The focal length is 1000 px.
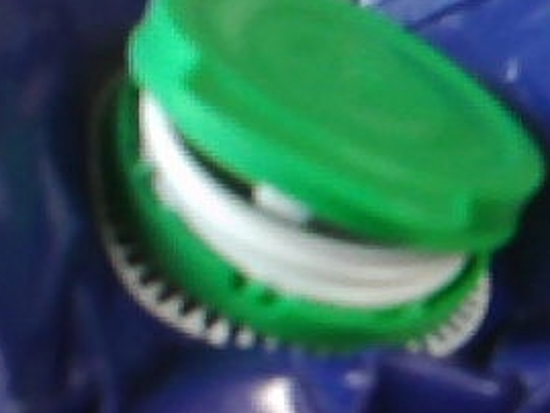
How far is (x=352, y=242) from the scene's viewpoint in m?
0.063

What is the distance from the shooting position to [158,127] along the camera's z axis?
0.210ft

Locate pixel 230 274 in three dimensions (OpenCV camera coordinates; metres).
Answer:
(-0.003, 0.004, 0.062)

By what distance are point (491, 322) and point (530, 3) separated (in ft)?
0.098

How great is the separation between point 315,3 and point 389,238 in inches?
0.91

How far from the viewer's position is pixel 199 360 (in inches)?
2.40

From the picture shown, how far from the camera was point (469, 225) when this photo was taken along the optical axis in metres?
0.064

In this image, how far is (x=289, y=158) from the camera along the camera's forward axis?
61 mm

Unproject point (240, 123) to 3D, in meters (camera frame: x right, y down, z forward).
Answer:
(-0.002, -0.005, 0.061)

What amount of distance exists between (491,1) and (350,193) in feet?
0.114

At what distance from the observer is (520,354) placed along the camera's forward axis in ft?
0.217

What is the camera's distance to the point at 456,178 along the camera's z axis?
64 mm

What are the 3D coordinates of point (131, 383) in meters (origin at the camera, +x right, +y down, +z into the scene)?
(-0.008, 0.010, 0.058)

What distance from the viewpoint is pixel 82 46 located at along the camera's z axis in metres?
0.072

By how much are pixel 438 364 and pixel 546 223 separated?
19 millimetres

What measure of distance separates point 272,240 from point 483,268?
1.7 cm

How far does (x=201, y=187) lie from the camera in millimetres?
62
